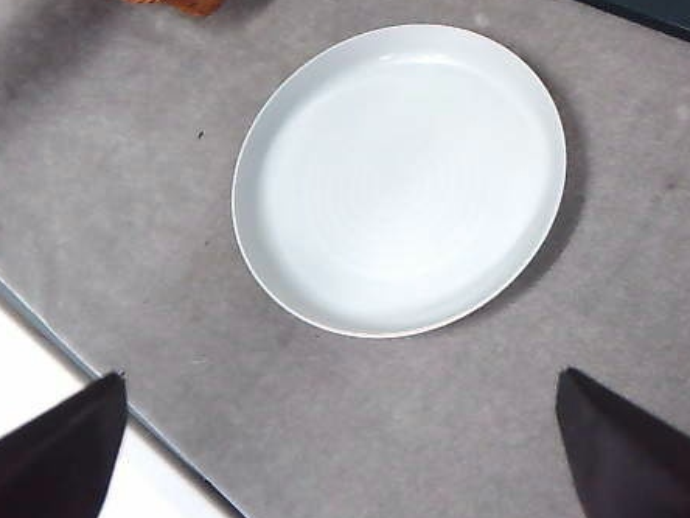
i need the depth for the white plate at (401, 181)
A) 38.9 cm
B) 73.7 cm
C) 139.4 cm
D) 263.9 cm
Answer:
A)
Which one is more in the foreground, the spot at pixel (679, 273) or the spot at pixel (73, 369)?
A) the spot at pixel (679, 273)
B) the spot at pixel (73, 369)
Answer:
A)
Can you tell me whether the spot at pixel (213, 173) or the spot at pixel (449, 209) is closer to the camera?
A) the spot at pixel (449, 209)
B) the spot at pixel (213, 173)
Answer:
A)
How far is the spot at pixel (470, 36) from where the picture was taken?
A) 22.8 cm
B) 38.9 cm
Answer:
B)
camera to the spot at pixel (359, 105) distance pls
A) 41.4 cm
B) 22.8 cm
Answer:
A)
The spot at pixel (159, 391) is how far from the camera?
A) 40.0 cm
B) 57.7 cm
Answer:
A)
